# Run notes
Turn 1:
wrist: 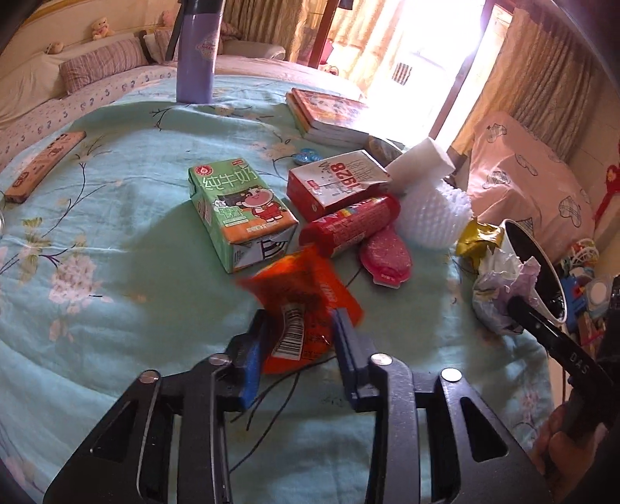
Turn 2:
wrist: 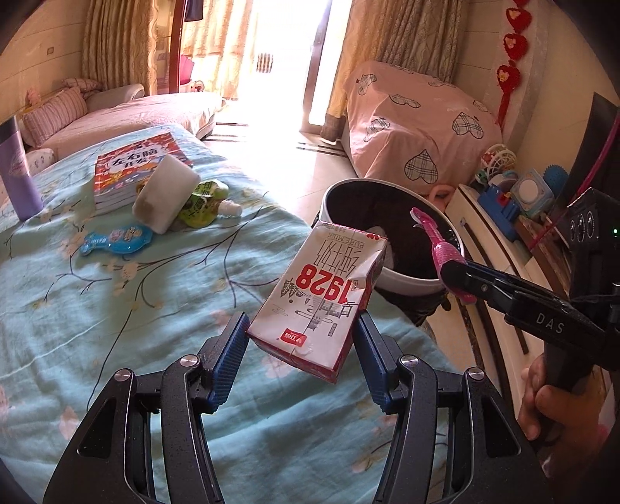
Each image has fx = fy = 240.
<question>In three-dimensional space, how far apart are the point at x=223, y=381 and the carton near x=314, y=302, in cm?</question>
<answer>5.7 cm</answer>
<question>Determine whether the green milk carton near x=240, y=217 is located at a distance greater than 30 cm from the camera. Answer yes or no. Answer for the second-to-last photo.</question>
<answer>no</answer>
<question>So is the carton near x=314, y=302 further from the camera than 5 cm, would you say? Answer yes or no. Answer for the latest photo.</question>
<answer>yes</answer>
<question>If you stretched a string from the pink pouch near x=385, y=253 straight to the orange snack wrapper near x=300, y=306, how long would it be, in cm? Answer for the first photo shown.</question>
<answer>9.4 cm</answer>
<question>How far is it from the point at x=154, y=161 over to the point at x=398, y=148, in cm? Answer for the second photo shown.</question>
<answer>108.7 cm</answer>
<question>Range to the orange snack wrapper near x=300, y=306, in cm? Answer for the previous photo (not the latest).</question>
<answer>11.2 cm</answer>
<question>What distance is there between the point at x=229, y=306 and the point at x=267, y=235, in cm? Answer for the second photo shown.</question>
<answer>9.2 cm</answer>
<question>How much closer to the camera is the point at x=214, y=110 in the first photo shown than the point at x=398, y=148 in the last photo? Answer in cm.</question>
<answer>74.0 cm</answer>
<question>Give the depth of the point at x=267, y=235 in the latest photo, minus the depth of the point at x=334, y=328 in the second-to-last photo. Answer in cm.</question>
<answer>15.4 cm</answer>
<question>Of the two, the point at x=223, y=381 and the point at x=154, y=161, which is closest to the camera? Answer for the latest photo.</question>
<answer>the point at x=223, y=381</answer>
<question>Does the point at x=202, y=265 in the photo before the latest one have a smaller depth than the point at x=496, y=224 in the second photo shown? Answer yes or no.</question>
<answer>yes</answer>
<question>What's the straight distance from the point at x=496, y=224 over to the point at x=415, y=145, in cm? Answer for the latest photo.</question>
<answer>55.6 cm</answer>
